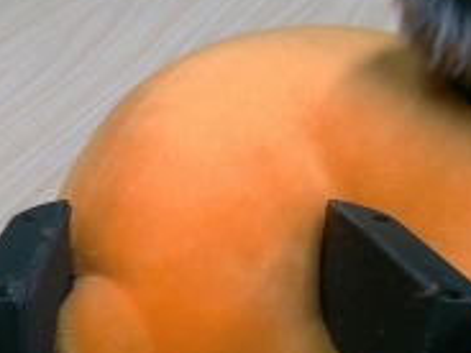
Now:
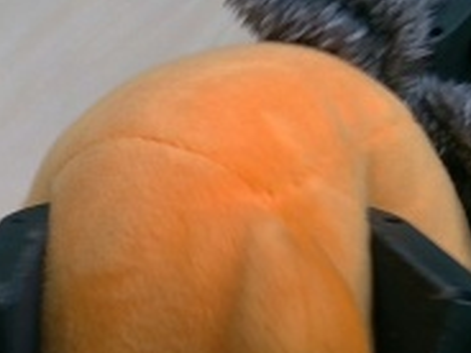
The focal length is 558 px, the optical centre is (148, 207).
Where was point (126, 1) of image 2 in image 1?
out of view
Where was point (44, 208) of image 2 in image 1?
on the gripper
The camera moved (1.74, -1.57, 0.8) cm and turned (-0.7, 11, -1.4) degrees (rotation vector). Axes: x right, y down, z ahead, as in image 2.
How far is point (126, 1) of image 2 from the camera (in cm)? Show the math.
Same point in image 1: out of view, so can't triangulate
Depth ≈ 36.5 cm
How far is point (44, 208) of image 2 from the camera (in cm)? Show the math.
Same point in image 1: it moves with the camera, so can't triangulate
Depth ≈ 9.7 cm
